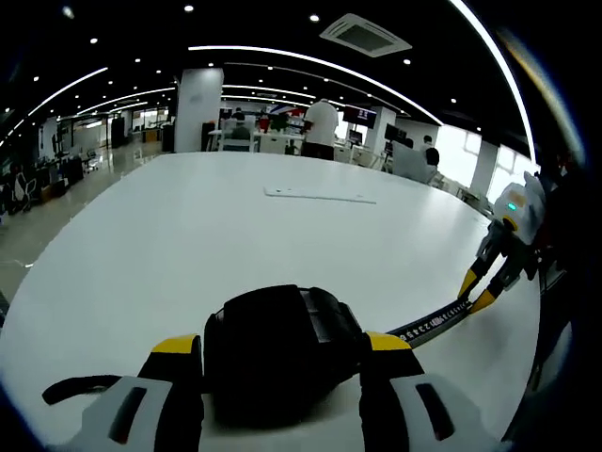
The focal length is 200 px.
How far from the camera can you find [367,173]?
25.22 inches

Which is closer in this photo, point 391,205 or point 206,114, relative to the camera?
point 391,205

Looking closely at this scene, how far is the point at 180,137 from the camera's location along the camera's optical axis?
3.824m

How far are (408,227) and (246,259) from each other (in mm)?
298

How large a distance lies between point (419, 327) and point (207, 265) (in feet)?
0.761

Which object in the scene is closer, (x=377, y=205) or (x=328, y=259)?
(x=328, y=259)

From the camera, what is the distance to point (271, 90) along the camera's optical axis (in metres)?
4.922

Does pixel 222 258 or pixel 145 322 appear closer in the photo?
pixel 145 322

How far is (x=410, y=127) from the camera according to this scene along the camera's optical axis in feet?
16.236

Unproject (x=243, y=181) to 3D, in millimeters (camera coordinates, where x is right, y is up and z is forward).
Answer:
(-107, 129, 429)

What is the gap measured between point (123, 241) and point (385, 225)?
423 millimetres

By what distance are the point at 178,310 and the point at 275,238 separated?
148 mm

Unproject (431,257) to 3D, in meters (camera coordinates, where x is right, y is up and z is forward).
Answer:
(0.222, -0.030, 0.257)

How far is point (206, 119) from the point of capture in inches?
153.20

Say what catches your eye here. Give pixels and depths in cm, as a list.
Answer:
- case (283,344): 7.1 cm

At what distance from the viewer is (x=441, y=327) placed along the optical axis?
0.150m

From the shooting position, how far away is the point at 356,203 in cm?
38.9

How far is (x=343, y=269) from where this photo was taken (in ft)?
0.719
